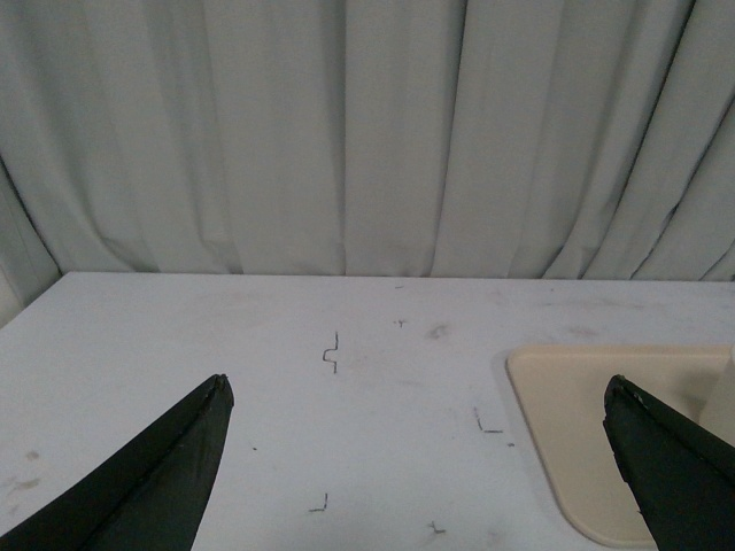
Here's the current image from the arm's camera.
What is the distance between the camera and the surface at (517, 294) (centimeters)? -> 61.0
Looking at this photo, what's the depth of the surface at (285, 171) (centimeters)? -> 52.8
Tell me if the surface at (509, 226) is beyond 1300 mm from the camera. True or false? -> False.
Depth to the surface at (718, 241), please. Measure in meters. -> 0.590
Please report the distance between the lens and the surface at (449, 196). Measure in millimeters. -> 544
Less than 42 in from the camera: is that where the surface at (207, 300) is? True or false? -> True.
